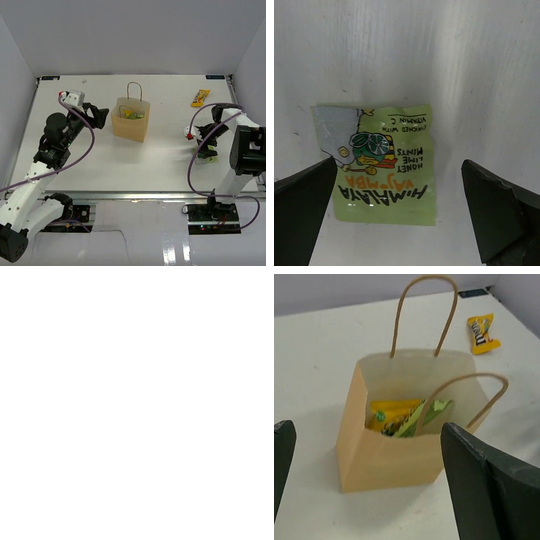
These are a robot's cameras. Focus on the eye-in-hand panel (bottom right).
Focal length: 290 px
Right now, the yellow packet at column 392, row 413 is 9 inches from the gripper tips.
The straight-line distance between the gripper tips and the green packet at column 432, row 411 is 9 inches.
